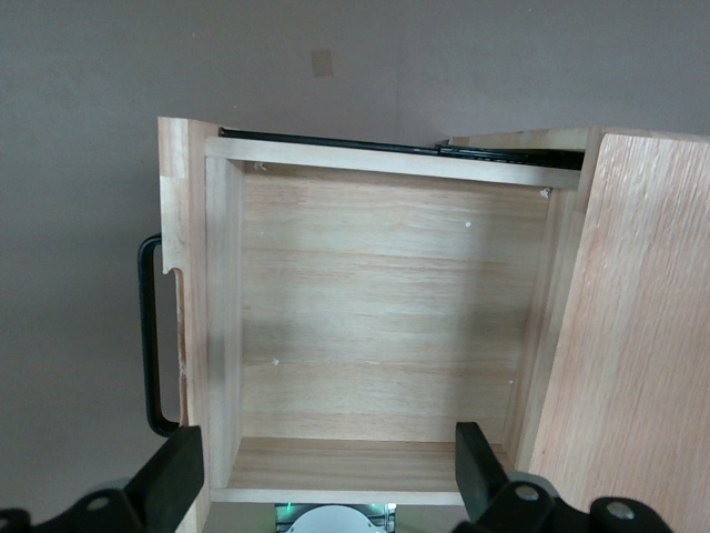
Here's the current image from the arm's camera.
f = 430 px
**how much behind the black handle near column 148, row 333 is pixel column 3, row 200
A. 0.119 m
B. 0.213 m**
B. 0.213 m

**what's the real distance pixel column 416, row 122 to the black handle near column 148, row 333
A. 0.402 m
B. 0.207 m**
A. 0.402 m

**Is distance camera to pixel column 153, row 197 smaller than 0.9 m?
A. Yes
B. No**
A. Yes

